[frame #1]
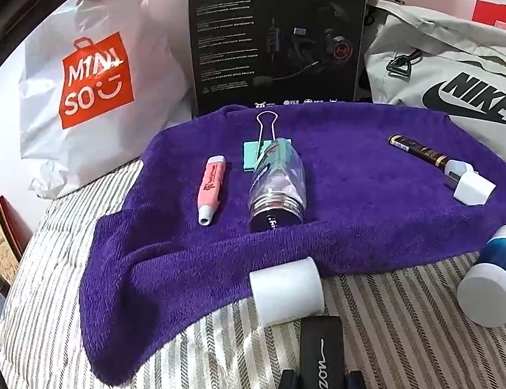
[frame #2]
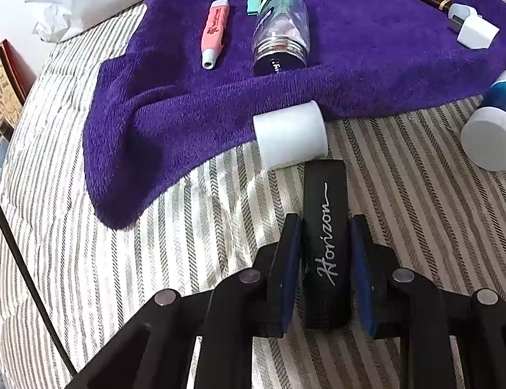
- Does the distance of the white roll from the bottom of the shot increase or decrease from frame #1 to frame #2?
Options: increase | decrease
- increase
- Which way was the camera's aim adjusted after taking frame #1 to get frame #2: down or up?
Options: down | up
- down
